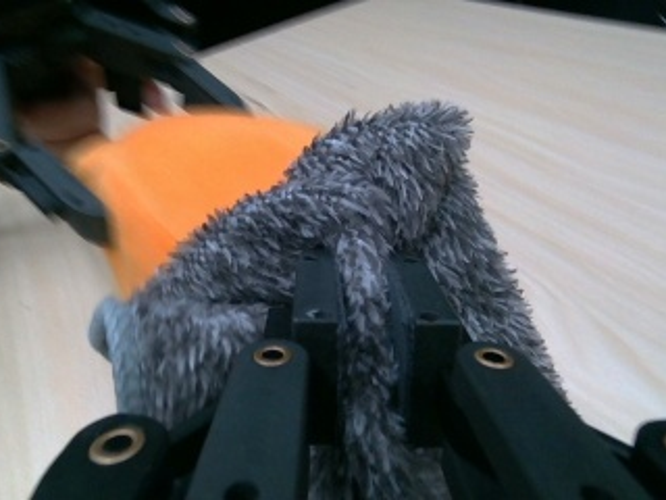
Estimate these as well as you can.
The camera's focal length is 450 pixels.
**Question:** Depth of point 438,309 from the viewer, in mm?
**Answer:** around 74 millimeters

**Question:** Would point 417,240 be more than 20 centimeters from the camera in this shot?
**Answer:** no

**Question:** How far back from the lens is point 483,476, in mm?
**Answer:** around 62 millimeters

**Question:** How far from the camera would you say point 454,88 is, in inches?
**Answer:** around 15.6 inches

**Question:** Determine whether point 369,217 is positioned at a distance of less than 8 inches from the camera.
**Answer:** yes

